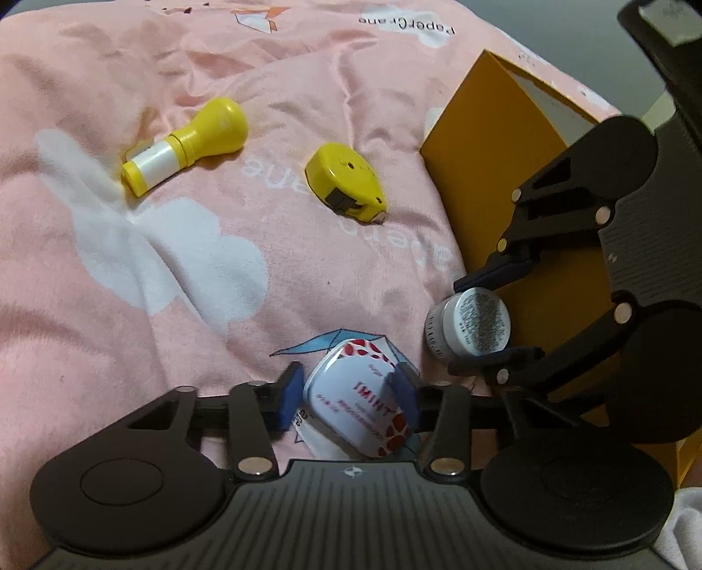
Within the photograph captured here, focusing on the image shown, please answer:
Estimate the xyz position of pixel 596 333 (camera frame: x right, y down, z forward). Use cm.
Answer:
(8.5, 1.5, 9.0)

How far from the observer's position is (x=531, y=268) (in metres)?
0.144

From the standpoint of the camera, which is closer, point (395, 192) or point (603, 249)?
point (603, 249)

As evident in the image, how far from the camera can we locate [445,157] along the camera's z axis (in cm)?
23.5

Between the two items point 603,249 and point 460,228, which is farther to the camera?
point 460,228

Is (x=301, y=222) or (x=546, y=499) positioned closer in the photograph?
(x=546, y=499)

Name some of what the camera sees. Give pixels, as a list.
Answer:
- white band (157, 164)

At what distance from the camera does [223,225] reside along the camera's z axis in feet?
0.514

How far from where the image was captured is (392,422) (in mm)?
142

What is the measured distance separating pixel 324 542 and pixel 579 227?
0.132 m

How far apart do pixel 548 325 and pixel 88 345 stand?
195 mm

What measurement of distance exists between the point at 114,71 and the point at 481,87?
24.2 centimetres

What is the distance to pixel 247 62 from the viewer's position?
0.226 metres

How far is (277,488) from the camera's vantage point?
0.051 metres

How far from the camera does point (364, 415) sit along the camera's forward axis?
13.9 cm

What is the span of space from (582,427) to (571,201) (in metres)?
0.101

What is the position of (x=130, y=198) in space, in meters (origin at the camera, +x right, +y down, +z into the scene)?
(-0.125, -0.051, 0.148)

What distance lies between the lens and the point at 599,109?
2.434 ft
